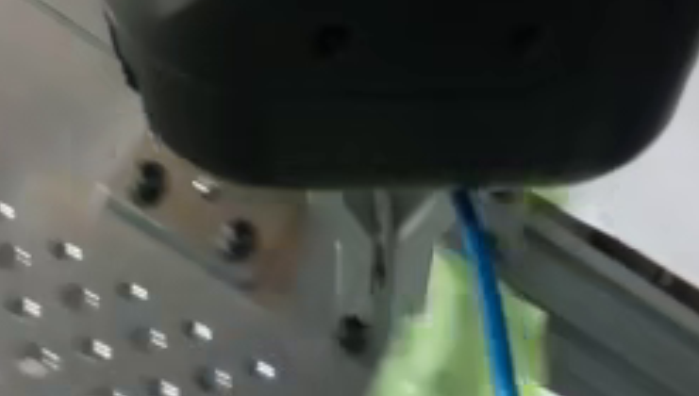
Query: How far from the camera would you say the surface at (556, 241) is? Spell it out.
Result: thirty-two centimetres
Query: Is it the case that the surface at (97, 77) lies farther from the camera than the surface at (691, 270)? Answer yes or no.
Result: no
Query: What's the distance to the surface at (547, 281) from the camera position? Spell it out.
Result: thirty centimetres
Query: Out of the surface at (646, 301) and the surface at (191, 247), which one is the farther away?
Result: the surface at (646, 301)
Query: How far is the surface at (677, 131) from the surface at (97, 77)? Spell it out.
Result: twenty-five centimetres
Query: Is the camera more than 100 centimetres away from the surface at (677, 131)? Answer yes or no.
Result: no
